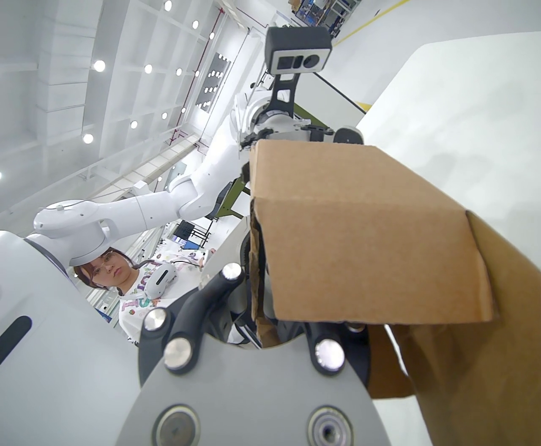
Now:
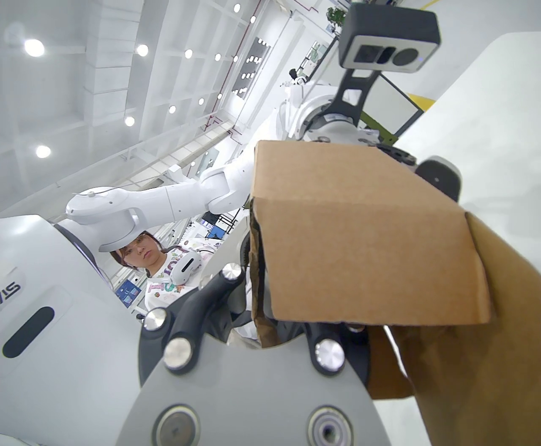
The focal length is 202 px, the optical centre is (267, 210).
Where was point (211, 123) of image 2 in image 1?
[176, 137]
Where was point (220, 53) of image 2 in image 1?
[181, 68]
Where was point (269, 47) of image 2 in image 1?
[229, 62]
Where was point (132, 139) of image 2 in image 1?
[92, 157]
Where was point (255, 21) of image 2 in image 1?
[214, 38]
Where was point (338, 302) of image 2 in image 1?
moved
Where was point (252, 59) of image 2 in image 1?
[213, 73]
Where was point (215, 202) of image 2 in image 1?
[185, 208]
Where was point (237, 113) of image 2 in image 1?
[202, 126]
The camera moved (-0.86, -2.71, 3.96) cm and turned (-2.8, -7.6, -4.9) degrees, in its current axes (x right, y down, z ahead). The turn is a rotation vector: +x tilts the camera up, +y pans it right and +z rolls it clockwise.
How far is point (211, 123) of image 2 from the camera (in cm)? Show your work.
Same point in image 1: (176, 137)
Lens distortion: small
With the camera's turn undone = (176, 137) rotated by (2.8, 7.6, 4.9) degrees = (212, 123)
Parallax in x = 212 - 211 = 1 px, too small to triangulate
Estimated depth: about 643.0 cm
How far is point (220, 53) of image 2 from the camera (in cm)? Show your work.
Same point in image 1: (181, 68)
Lens distortion: too large to triangulate
Estimated depth: about 534.7 cm
